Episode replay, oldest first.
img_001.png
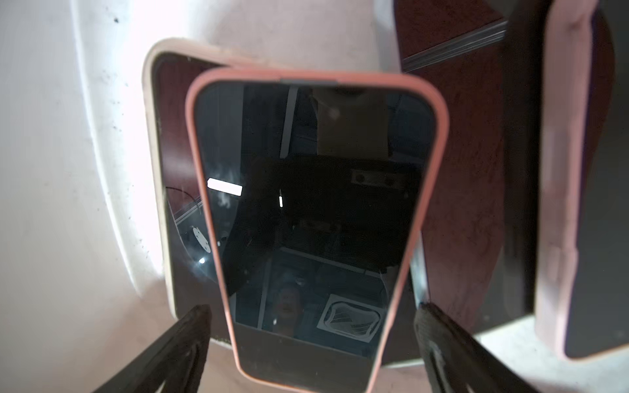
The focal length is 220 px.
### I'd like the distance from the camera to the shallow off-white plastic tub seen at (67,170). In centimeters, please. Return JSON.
{"answer_cm": 11.2}

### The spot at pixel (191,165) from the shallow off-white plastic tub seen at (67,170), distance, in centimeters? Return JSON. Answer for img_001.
{"answer_cm": 7.5}

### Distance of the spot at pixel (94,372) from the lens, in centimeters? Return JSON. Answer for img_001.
{"answer_cm": 12.7}

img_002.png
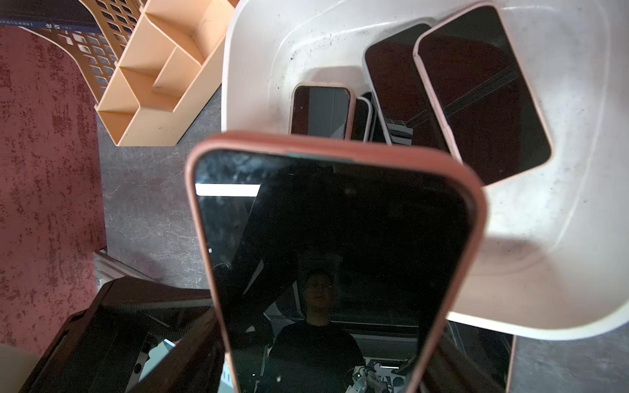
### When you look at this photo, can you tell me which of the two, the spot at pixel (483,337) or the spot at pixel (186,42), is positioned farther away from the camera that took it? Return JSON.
{"answer": "spot at pixel (186,42)"}

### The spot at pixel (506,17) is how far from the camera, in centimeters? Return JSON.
{"answer_cm": 20.0}

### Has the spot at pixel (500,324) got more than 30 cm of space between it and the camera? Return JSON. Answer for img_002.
{"answer": false}

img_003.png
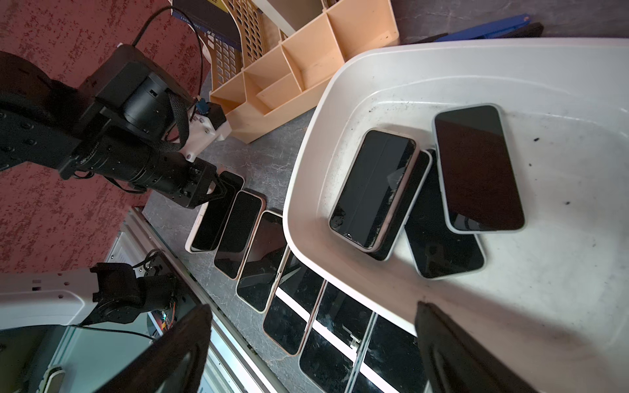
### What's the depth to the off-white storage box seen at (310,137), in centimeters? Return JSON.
{"answer_cm": 31.1}

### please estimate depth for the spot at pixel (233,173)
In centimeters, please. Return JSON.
{"answer_cm": 47.6}

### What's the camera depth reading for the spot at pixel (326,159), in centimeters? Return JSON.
{"answer_cm": 35.1}

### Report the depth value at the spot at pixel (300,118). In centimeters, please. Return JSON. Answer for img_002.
{"answer_cm": 26.7}

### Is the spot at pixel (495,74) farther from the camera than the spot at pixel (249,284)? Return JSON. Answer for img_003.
{"answer": false}

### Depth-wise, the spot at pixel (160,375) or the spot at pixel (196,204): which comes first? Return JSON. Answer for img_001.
{"answer": "spot at pixel (160,375)"}

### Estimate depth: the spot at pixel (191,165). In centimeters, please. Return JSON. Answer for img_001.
{"answer_cm": 9.4}

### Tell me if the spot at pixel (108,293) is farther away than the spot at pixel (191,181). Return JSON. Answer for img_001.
{"answer": true}

